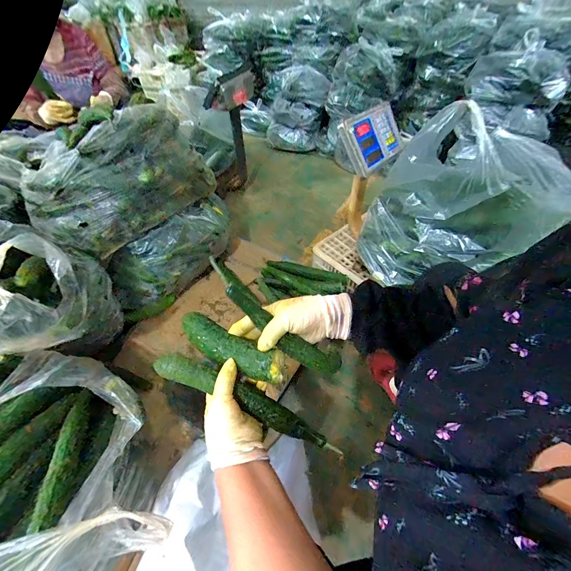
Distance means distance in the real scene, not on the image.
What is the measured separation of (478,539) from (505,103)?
172.4cm

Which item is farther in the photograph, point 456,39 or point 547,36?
point 456,39

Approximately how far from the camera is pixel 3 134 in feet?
3.280

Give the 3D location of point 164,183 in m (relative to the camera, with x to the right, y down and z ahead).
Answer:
(-0.322, -0.273, 0.741)

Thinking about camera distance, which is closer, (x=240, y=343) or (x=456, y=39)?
(x=240, y=343)

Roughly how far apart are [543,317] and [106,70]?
184.0cm

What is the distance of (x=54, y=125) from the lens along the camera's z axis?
4.103 feet

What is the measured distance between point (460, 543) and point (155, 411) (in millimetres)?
642

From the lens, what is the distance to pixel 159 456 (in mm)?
585

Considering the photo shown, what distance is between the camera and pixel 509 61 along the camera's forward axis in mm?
1252

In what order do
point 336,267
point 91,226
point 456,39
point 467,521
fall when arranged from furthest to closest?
point 456,39 → point 336,267 → point 91,226 → point 467,521

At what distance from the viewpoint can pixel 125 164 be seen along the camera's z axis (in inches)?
26.08

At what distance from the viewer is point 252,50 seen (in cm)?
196.1

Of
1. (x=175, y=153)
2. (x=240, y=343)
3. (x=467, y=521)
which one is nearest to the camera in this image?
(x=467, y=521)

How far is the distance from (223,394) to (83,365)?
1.170 feet

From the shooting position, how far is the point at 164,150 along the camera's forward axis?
735 mm

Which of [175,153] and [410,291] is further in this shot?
[175,153]

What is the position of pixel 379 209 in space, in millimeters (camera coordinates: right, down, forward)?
(240, -194, 711)

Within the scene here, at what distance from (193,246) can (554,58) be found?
1.931m

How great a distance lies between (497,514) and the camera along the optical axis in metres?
0.157

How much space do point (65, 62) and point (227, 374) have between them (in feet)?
5.533

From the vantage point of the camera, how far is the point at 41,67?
1224 millimetres

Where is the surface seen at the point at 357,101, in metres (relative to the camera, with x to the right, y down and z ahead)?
(0.418, -1.071, 1.619)
